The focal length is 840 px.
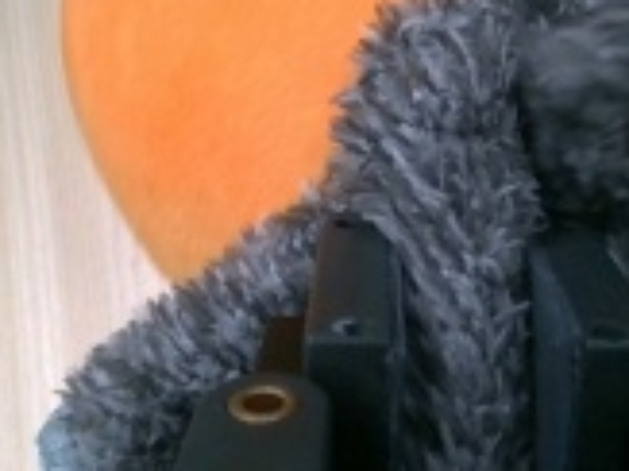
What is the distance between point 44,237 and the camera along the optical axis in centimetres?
23.1

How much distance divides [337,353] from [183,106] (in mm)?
76

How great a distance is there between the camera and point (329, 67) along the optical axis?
114 millimetres

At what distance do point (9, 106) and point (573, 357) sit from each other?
0.744ft

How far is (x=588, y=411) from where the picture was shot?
0.232 ft

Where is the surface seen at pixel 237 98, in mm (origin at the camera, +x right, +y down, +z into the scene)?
(-11, -21, 127)

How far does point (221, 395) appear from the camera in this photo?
6.9 centimetres

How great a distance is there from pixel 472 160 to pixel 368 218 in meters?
0.01

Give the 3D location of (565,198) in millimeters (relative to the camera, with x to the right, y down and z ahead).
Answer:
(28, -4, 90)

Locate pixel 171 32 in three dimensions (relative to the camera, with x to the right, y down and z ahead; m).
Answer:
(-0.024, -0.035, 0.145)

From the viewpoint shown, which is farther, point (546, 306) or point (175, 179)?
point (175, 179)

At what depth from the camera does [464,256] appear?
84 mm

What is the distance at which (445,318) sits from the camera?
83 millimetres

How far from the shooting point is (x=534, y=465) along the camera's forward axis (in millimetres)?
81

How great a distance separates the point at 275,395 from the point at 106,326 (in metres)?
0.15

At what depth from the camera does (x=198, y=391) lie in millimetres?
89

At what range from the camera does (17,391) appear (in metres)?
0.21

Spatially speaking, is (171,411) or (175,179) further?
(175,179)

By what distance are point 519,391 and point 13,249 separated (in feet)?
0.60
